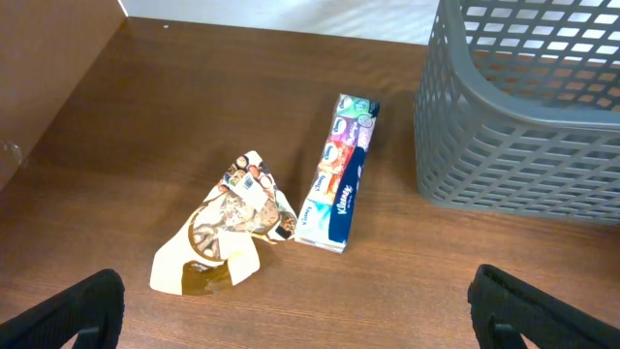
**Which direction must the snack packet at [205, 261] be moved, horizontally, to be centred in the photograph?**
right

**For grasp planning: is the width of the snack packet less than 5 centimeters? Yes or no?**
no

**To get the snack packet over to the colourful tissue pack, would it have to go right or left in the image?**
right

**is the colourful tissue pack more than 12 centimeters across
Yes or no?**
no

